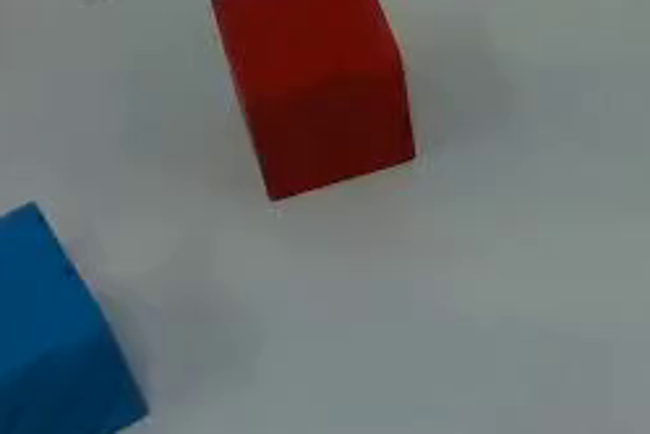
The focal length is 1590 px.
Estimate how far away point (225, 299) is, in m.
0.48
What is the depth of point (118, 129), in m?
0.52
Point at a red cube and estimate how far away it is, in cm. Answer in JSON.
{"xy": [314, 53], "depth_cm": 47.2}
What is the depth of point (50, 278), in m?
0.43
